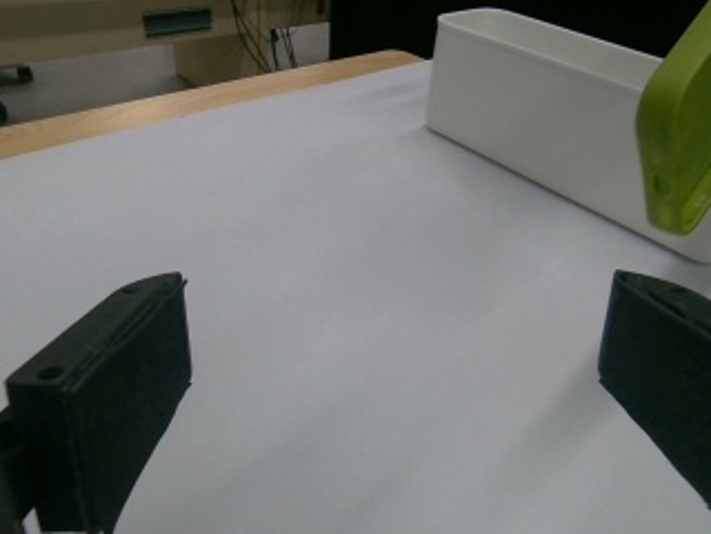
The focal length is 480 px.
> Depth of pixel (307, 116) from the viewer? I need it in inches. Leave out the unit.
17.4
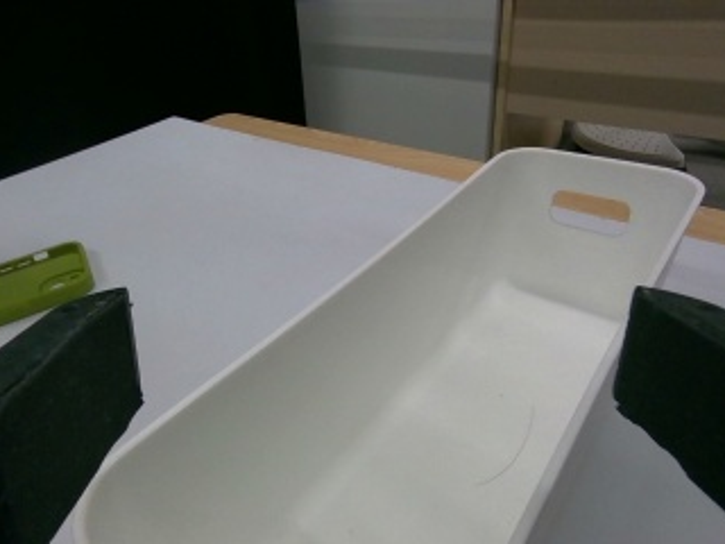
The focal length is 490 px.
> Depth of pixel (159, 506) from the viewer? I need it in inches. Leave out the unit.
5.7
